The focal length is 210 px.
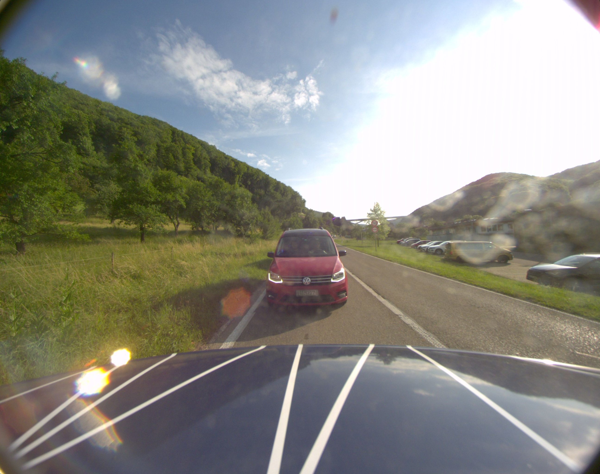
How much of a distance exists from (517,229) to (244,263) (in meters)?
40.1

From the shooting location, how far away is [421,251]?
3070 cm

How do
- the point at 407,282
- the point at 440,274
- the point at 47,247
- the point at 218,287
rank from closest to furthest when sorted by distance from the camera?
the point at 218,287 → the point at 407,282 → the point at 440,274 → the point at 47,247

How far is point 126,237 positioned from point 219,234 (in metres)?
10.6

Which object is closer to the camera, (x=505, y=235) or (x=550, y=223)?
(x=550, y=223)

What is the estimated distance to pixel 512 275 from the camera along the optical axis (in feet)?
45.7

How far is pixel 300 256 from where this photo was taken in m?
6.04

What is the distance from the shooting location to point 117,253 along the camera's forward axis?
14014 millimetres

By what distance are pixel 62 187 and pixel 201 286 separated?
12446 mm

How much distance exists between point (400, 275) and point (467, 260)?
1527 centimetres

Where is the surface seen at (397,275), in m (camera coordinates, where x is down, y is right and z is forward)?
(1.48, 3.90, 8.56)

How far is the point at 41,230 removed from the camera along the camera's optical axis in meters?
11.3

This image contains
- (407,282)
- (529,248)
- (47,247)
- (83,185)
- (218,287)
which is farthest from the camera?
(83,185)

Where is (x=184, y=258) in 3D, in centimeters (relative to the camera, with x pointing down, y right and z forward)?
(106, -647, 1170)

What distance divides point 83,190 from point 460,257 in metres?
59.0

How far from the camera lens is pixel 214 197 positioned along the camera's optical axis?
84.4 ft

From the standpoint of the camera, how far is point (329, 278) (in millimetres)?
4149

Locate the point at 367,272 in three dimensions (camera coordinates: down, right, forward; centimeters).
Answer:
(149, 297, 938)

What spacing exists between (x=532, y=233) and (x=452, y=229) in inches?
1576

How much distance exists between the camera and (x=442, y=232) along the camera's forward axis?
69899mm

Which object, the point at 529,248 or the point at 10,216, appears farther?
the point at 529,248

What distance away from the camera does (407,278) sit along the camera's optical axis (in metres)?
8.04

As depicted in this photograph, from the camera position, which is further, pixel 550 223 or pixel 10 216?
pixel 550 223
